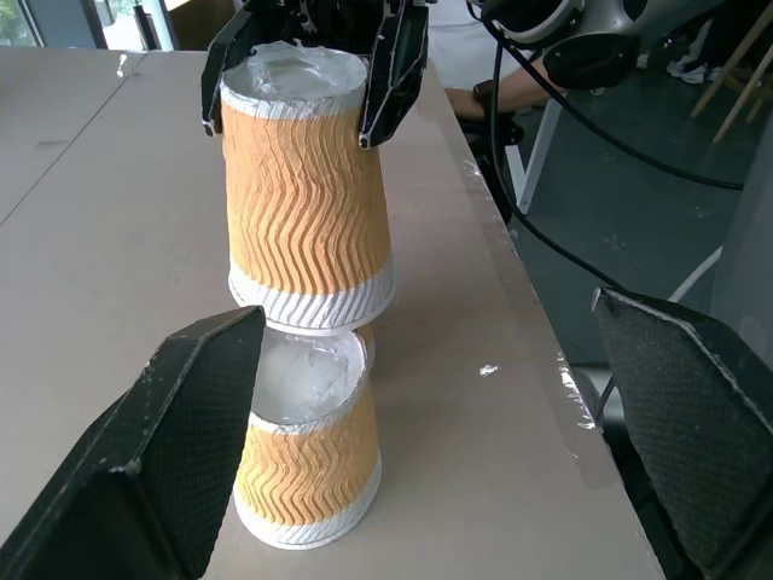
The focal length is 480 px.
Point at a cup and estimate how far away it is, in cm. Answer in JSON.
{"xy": [307, 204], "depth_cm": 15.9}
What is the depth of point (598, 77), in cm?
30.8
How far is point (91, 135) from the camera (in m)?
0.46
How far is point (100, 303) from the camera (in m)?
0.30
